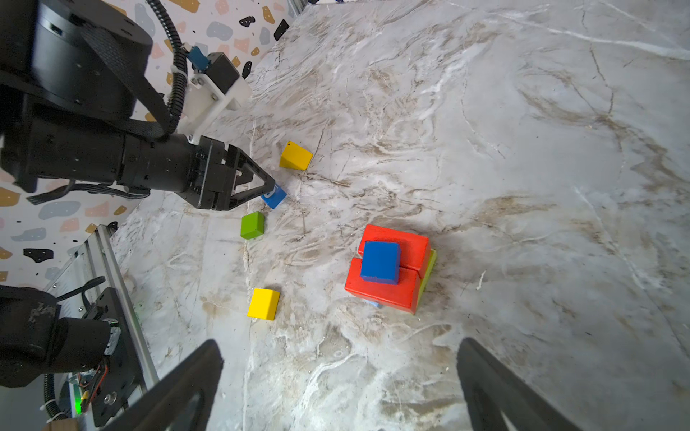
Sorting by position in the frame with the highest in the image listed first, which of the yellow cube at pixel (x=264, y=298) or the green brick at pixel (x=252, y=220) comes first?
the green brick
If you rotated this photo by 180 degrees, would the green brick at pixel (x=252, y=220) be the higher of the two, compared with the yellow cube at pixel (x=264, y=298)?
no
